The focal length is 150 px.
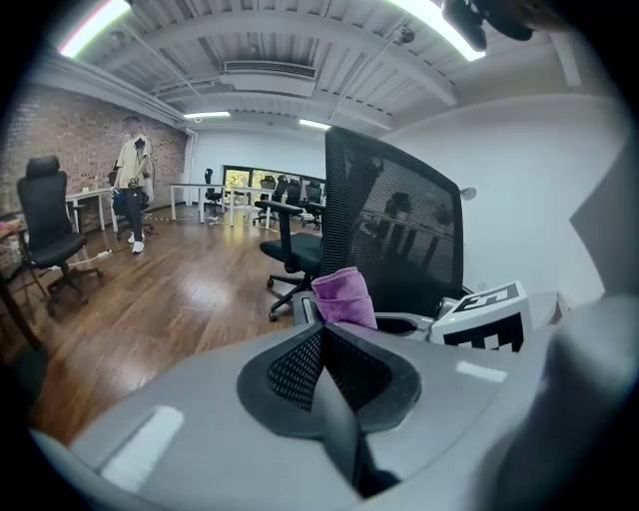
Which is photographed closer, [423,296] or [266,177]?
[423,296]

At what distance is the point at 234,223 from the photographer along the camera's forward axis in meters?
2.900

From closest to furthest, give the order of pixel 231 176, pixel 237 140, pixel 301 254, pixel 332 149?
pixel 332 149, pixel 301 254, pixel 237 140, pixel 231 176

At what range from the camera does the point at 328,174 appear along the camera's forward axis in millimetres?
248

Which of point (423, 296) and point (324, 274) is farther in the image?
point (423, 296)

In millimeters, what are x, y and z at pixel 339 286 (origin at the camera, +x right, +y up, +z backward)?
(25, -46, -189)

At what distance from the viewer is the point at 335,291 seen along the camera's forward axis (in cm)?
19.1

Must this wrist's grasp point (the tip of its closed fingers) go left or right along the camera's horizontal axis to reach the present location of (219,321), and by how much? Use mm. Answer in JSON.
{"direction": "left", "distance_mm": 646}

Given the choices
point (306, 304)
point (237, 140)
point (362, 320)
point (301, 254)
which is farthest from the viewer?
point (237, 140)

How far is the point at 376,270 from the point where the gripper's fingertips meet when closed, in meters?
0.201

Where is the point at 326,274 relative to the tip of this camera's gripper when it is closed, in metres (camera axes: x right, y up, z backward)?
(0.003, 0.015, -0.126)

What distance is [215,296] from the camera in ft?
3.227

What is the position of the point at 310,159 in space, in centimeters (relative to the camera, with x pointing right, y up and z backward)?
(-30.8, 278.5, -417.3)

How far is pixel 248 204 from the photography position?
443.6 centimetres

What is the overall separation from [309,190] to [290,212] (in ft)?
10.441

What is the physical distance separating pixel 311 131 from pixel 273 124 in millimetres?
1049

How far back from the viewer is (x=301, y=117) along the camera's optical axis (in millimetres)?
3327

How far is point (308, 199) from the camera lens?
12.146 ft

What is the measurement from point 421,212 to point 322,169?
474.0 cm

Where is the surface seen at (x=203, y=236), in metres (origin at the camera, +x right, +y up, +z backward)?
(-1.781, 0.223, -1.962)

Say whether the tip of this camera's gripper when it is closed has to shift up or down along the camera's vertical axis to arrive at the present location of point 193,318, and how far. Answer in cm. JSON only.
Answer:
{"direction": "down", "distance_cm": 38.3}

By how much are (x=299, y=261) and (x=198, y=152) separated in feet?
17.309

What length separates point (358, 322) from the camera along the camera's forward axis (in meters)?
0.170

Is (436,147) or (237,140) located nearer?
(436,147)

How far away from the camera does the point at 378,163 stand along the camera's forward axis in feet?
0.942

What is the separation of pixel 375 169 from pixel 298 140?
476.8cm

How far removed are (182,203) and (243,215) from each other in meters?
2.560
